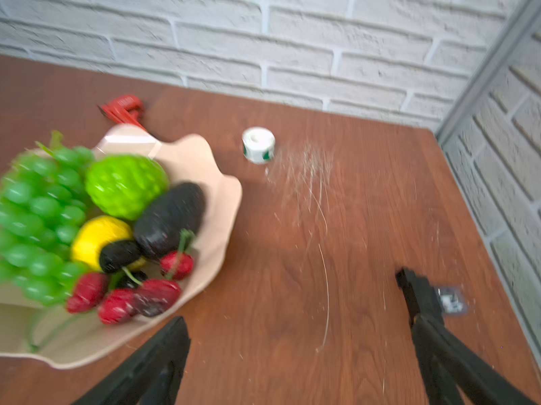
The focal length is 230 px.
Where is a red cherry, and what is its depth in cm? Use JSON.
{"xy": [116, 311], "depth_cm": 19.2}
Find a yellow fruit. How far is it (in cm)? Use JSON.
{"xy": [104, 230], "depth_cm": 22.8}
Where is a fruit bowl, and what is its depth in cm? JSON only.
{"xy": [87, 341], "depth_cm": 18.1}
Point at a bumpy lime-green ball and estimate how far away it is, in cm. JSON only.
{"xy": [127, 180], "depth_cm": 24.2}
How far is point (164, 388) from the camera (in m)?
0.080
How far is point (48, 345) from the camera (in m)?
0.179
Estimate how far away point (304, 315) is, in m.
0.261
